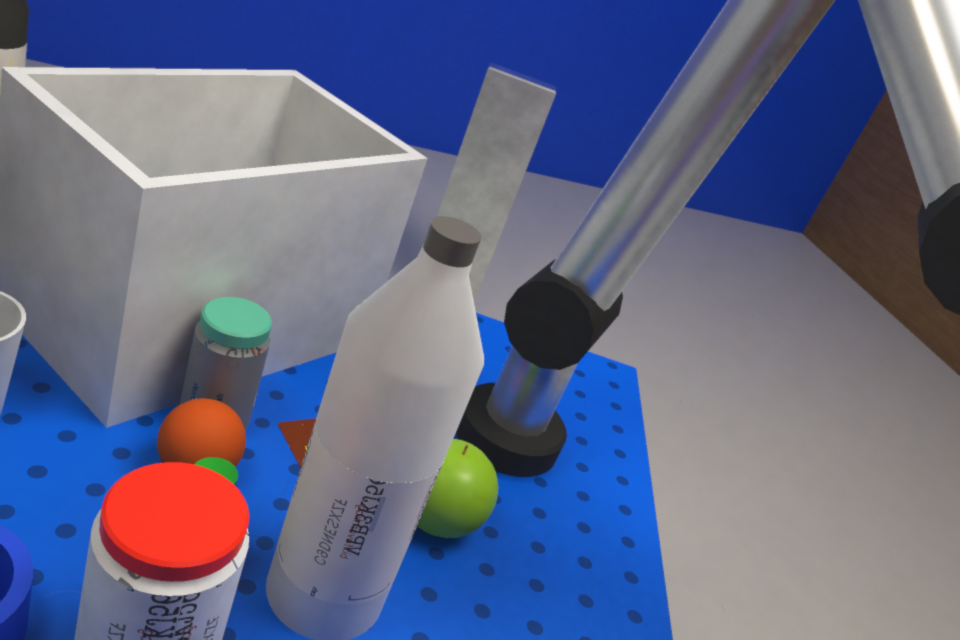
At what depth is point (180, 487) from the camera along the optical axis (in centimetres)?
48.7

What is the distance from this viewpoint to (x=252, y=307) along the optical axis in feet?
2.335

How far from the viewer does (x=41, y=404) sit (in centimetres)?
70.0

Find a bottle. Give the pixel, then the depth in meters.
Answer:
[379,440], 0.513 meters

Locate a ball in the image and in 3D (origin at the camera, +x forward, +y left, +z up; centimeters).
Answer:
(201, 433), at (64.9, 20.9, -8.5)

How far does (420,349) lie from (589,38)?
3.025m

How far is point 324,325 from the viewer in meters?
0.854

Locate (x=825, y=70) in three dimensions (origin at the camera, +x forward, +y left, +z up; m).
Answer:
(3.624, -1.451, 1.048)

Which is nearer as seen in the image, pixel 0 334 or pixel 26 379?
pixel 0 334

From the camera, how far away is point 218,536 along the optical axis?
468 millimetres

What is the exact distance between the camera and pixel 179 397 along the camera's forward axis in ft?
2.462

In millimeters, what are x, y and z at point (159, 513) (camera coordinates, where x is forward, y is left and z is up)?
(467, 174, -105)

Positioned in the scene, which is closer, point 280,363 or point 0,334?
point 0,334

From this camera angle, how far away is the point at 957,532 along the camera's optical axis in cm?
230.0

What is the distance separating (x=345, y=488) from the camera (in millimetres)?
535

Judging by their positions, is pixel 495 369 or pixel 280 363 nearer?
pixel 280 363

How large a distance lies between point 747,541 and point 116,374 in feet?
5.344

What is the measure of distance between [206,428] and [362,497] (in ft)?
0.586

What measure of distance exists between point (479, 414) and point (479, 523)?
14.7 cm
